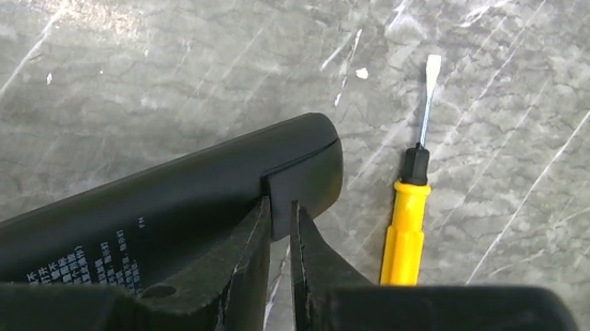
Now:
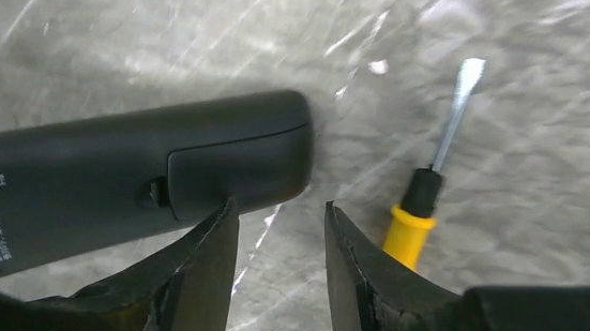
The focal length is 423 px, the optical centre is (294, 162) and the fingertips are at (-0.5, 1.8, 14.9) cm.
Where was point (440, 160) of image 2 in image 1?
[423, 138]
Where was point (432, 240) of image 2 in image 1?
[426, 205]
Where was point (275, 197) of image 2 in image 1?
[329, 201]
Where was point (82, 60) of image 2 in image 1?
[94, 106]
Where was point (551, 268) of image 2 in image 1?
[502, 206]
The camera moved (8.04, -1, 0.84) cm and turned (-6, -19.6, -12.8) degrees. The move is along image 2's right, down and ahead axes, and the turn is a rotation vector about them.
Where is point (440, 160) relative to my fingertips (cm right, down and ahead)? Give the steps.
In image 1: (423, 138)
Lens distortion: small
Without the rotation = (423, 138) rotated by (6, 19.6, 12.8) degrees = (617, 138)
Parallax in x = 617 − 440 = 177 px
Pixels from centre = 617 − 294 = 323 px
Depth = (focal length × move right − pixels from centre × move ahead) / parallax = (423 × 8.04 − 323 × 0.84) / 177 = (3400.92 − 271.32) / 177 = 3129.6 / 177 = 17.7 cm
Right of the camera = (x − centre x) × depth / focal length = (440 − 294) × 17.7 / 423 = 6.1 cm
Down from the camera = (y − centre y) × depth / focal length = (160 − 162) × 17.7 / 423 = -0.1 cm
From the fingertips = (right, down, depth) − fingertips = (6.1, -0.1, 17.7) − (-0.5, 1.8, 14.9) = (6.6, -1.9, 2.8) cm
Is that point where the fingertips would close? no
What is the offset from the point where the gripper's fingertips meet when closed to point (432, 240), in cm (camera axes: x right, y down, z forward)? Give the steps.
In image 1: (426, 205)
Lens distortion: small
Without the rotation = (426, 205) rotated by (6, 19.6, 12.8) degrees = (597, 216)
Parallax in x = 597 − 432 = 165 px
Pixels from centre = 597 − 294 = 303 px
Depth = (focal length × move right − pixels from centre × move ahead) / parallax = (423 × 8.04 − 303 × 0.84) / 165 = (3400.92 − 254.52) / 165 = 3146.4 / 165 = 19.1 cm
Right of the camera = (x − centre x) × depth / focal length = (432 − 294) × 19.1 / 423 = 6.2 cm
Down from the camera = (y − centre y) × depth / focal length = (240 − 162) × 19.1 / 423 = 3.5 cm
From the fingertips = (right, down, depth) − fingertips = (6.2, 3.5, 19.1) − (-0.5, 1.8, 14.9) = (6.7, 1.7, 4.2) cm
Is that point where the fingertips would close? no
